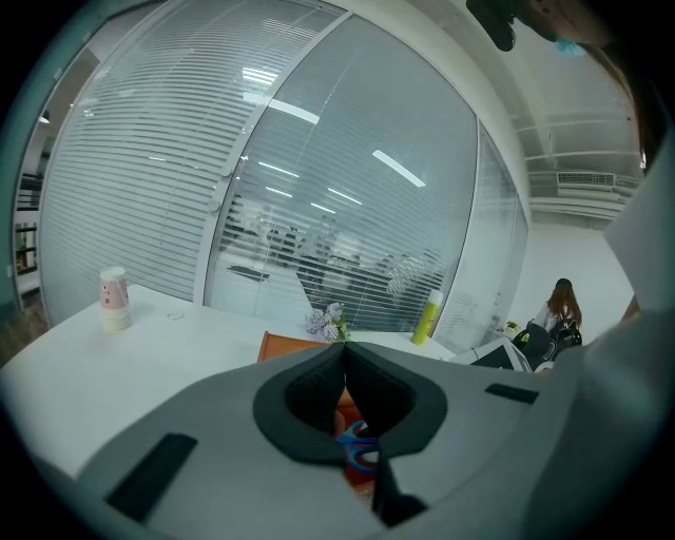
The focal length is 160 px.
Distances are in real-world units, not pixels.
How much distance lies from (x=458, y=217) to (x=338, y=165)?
0.678m

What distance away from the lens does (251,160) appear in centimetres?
36.1

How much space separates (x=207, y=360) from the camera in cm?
21.8

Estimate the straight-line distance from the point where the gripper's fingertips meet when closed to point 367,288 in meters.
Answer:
0.484

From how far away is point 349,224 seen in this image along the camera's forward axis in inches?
19.97

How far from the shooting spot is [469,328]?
1.031 m

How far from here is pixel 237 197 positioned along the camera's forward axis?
1.215 ft

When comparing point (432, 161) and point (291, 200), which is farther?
point (432, 161)

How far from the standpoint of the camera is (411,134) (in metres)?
0.519

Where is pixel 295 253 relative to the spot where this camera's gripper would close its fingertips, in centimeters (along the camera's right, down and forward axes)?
(-13.8, -9.6, 35.4)

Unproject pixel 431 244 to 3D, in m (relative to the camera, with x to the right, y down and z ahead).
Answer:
(0.420, -0.108, 0.661)

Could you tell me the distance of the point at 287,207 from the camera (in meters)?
0.428

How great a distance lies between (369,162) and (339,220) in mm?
238

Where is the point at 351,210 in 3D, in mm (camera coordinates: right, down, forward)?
(40, -188, 500)

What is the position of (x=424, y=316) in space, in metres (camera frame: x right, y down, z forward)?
(0.345, 0.199, 0.587)

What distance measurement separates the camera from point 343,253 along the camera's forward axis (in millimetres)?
520

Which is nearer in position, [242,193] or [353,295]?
[242,193]

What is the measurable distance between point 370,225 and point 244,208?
0.399 m

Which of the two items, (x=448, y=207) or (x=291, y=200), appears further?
(x=448, y=207)

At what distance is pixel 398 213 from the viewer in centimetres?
56.6

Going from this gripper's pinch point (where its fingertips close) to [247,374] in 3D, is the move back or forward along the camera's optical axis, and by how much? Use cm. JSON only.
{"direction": "back", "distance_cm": 5.2}

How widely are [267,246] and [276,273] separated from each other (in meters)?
0.085

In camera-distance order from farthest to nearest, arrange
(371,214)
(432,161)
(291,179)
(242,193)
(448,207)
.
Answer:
1. (448,207)
2. (432,161)
3. (371,214)
4. (291,179)
5. (242,193)

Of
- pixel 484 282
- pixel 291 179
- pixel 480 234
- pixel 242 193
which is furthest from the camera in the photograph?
pixel 484 282

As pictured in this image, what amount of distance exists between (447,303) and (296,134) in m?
1.026

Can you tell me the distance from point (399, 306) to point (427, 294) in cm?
18.4

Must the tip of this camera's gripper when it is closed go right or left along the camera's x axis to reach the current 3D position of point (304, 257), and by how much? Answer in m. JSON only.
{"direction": "left", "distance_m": 0.114}
